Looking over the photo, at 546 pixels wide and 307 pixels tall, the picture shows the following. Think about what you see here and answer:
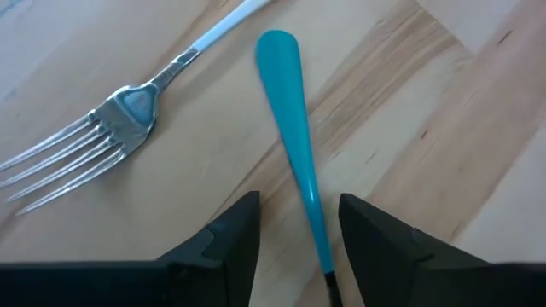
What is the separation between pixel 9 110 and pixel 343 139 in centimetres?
11.9

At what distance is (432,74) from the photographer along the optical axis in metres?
0.106

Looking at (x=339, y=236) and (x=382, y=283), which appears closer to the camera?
(x=382, y=283)

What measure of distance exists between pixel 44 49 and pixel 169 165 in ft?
0.195

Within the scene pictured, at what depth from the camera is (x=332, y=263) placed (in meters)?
0.101

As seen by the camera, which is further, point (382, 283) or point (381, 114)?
point (381, 114)

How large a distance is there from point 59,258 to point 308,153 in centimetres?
9.6

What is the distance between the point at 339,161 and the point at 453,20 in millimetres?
72

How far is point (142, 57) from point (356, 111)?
80mm

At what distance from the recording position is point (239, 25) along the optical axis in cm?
10.1

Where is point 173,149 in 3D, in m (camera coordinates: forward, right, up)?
(0.099, -0.037, 0.002)

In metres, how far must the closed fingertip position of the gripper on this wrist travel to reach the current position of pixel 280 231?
0.014

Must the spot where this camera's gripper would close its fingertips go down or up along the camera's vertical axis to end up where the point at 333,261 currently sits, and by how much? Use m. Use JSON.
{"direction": "down", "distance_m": 0.020}

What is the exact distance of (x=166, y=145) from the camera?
0.325 ft

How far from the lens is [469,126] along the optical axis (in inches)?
4.22

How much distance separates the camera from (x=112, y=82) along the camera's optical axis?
0.098 meters

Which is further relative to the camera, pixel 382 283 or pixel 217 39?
pixel 217 39

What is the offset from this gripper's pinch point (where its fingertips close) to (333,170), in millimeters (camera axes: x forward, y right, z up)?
(-6, 12, 14)

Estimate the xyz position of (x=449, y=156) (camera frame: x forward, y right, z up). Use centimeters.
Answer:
(10.6, 6.7, 0.0)

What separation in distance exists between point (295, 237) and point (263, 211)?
16 millimetres

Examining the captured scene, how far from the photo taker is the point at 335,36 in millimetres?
103

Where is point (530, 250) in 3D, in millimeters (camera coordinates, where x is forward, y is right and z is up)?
(109, 101, -37)

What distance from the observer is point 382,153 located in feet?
0.343

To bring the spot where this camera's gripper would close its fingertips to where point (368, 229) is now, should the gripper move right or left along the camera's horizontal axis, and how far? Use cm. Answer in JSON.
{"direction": "right", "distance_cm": 1.7}

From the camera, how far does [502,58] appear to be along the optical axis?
10.8 centimetres
